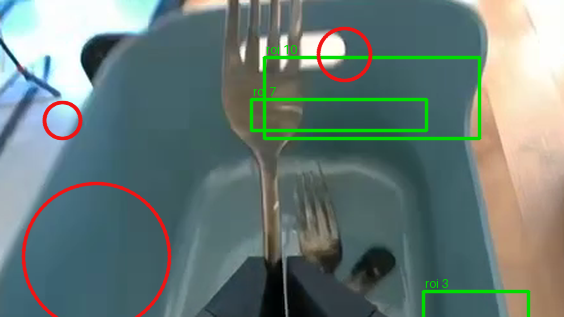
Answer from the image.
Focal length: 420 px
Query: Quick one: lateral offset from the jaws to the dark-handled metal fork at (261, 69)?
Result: 0.003 metres to the left
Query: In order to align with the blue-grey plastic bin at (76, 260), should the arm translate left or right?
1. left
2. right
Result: 1
